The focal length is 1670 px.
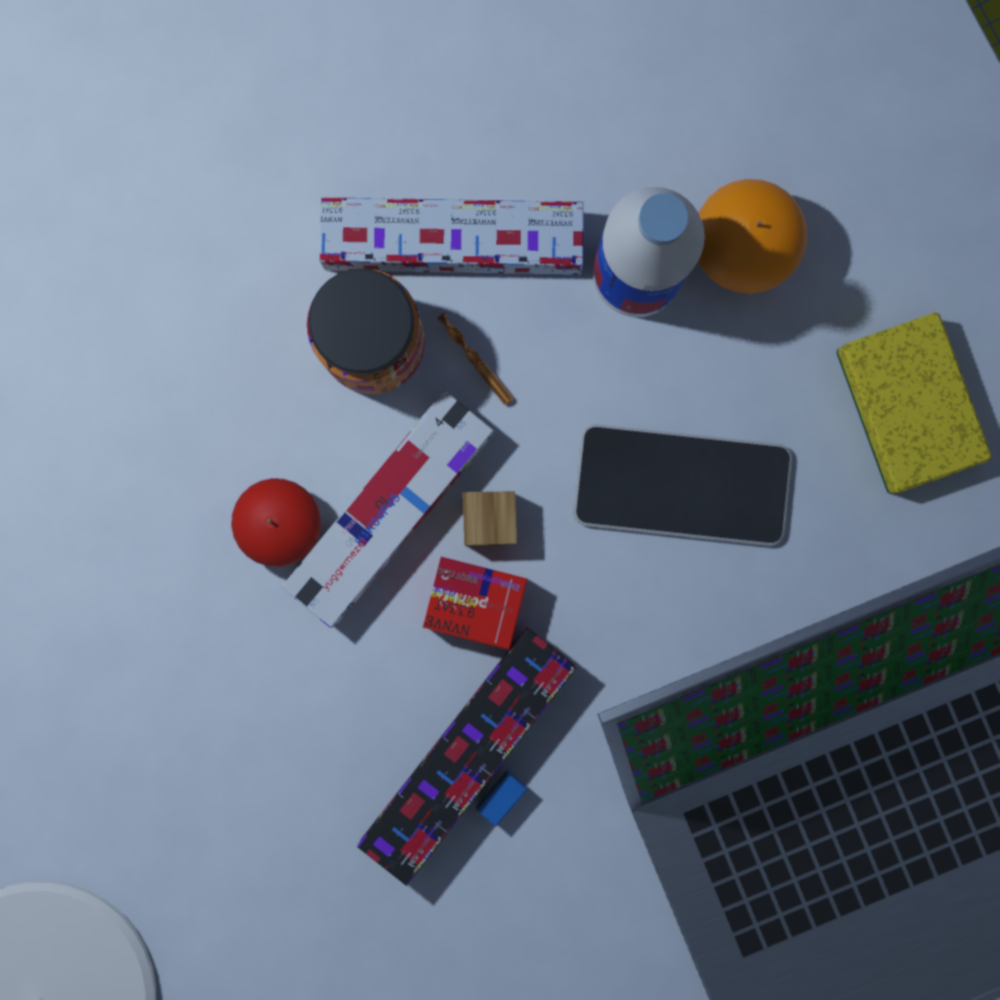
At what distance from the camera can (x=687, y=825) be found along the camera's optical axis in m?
1.200

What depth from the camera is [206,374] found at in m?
1.225

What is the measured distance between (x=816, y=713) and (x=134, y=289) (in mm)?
579

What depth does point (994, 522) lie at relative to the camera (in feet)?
4.010

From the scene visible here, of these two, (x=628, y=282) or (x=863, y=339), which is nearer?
(x=628, y=282)

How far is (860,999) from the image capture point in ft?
3.922

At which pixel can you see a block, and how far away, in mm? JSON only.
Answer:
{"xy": [501, 798], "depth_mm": 1191}

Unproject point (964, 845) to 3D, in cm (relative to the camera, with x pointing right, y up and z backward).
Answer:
(33.4, -24.8, -119.9)

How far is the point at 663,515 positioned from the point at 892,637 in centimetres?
20.6

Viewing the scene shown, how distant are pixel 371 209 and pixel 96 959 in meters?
0.570

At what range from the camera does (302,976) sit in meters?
1.207

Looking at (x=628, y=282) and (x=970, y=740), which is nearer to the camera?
(x=628, y=282)

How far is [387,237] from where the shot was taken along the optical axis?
1.193 m

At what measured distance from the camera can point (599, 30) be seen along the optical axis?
4.058ft

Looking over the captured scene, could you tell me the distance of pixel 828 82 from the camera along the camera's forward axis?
48.65 inches

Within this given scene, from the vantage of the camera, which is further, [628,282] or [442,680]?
[442,680]

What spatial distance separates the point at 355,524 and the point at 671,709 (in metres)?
0.278

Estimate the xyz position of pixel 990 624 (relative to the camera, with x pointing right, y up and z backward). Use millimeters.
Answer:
(332, -84, -1131)
